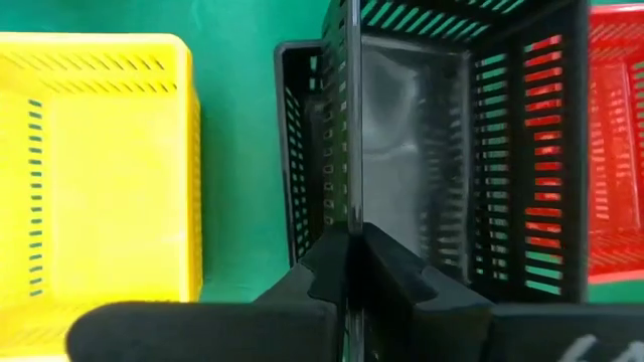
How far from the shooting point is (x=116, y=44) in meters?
0.152

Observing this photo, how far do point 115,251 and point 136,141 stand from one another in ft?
0.229

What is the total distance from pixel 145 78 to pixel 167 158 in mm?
49

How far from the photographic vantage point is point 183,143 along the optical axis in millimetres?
149

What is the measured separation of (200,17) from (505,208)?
0.216 metres

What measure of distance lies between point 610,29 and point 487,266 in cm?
16.3

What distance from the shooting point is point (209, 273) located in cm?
20.8

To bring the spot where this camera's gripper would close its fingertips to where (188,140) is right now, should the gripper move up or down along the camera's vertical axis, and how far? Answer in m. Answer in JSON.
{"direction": "up", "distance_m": 0.040}

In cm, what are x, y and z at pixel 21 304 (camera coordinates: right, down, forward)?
(-16.4, 6.5, 17.5)

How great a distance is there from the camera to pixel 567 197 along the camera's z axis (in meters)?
0.134

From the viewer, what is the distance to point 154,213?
0.203 meters

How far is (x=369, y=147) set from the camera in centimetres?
16.9

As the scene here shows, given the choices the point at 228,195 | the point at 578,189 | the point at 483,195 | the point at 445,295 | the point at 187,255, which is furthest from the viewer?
the point at 228,195

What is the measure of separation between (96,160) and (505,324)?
0.232 m

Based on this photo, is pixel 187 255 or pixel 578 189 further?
pixel 187 255

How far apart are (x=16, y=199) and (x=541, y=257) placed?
269mm

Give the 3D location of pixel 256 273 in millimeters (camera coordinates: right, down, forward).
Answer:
(-44, 58, 211)

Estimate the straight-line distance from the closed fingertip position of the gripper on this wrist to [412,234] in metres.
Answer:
0.074

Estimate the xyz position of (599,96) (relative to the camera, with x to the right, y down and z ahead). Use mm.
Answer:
(193, -62, 227)

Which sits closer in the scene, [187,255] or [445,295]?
[445,295]

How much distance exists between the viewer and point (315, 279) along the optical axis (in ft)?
0.222

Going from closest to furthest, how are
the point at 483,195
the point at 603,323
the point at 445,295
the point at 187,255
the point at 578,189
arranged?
the point at 603,323 < the point at 445,295 < the point at 578,189 < the point at 187,255 < the point at 483,195

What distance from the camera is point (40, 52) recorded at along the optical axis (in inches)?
6.09

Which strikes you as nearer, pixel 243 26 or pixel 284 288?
pixel 284 288

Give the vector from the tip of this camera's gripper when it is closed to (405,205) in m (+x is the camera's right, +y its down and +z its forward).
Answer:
(0.032, -0.008, 0.063)

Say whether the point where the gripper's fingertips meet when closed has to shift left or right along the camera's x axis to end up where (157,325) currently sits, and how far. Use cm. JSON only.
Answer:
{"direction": "left", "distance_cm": 2.8}

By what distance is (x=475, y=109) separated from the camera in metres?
0.177
